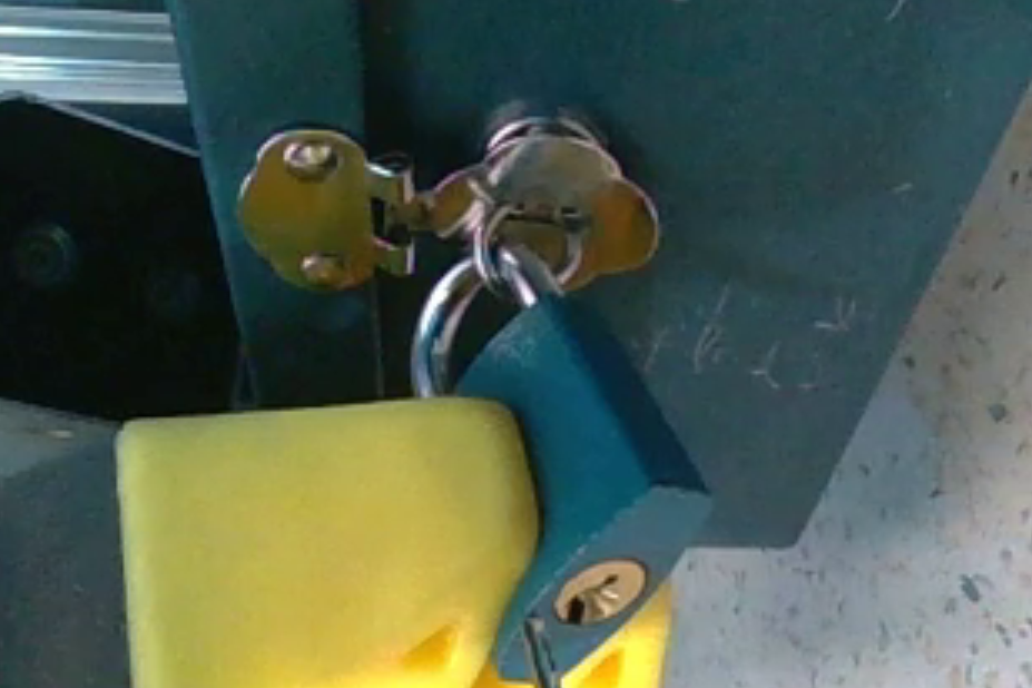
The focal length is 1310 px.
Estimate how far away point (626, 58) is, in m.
0.109
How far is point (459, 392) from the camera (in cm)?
12.0
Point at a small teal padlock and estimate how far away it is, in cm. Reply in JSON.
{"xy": [622, 492], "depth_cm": 10.2}
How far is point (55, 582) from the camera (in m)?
0.122
